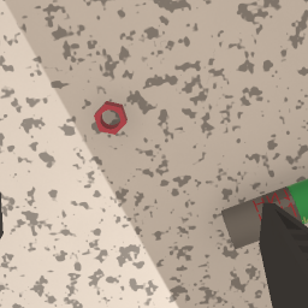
The distance between the lens and the battery near (298, 202) is 15.8 cm.
The spot at pixel (59, 194) and the nut near (107, 126) are 3.2 cm apart.
The segment joining the battery near (298, 202) and the spot at pixel (242, 54) has a length of 5.4 cm.
The nut near (107, 126) lies at roughly 16.0 cm from the camera.
